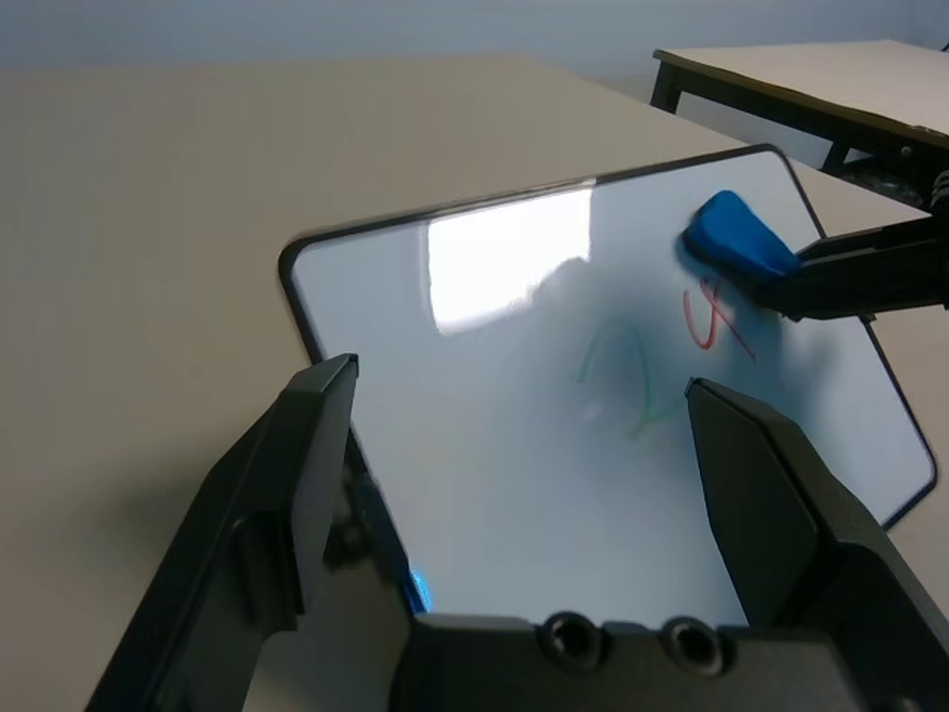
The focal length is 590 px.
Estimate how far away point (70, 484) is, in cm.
18.7
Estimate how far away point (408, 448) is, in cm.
13.5
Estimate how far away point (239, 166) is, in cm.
37.2
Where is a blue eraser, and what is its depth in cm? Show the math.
Location: (730, 238)
Edges: (702, 208), (771, 279)
Size in the image = sqrt((771 - 702)^2 + (279 - 208)^2) = 99 px
Real size ≈ 3.2 cm
Depth = focal length * real size / size in the image = 590 * 3.2 / 99 = 19.1 cm
